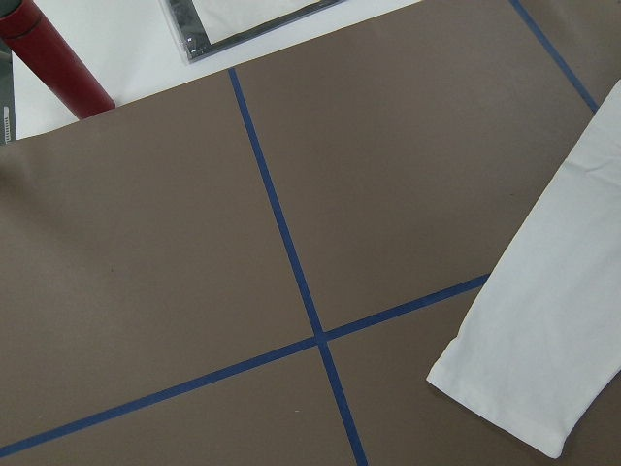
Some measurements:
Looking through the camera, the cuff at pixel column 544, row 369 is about 43.9 centimetres away.
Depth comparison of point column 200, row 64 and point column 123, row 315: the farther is point column 200, row 64.
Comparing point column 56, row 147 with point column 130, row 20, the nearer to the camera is point column 56, row 147.
